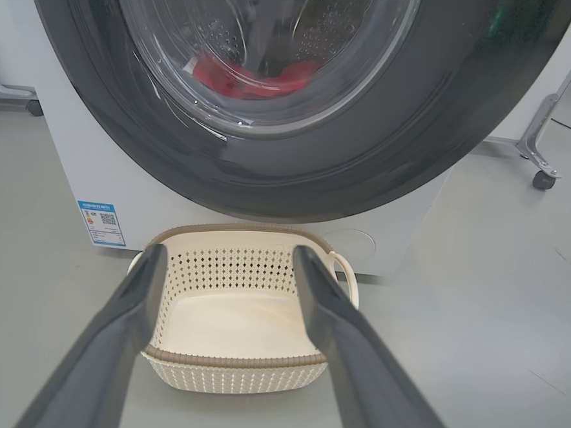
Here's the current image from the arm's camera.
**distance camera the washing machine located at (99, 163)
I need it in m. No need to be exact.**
Around 0.46 meters.

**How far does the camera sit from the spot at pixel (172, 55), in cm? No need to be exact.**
Around 39 centimeters.

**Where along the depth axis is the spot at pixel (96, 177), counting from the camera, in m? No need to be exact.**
Around 0.48 meters.

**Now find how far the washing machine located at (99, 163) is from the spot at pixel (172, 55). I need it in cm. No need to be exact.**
Around 20 centimeters.

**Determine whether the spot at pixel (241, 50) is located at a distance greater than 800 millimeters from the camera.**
No.

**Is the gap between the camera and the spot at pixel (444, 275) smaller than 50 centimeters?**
No.

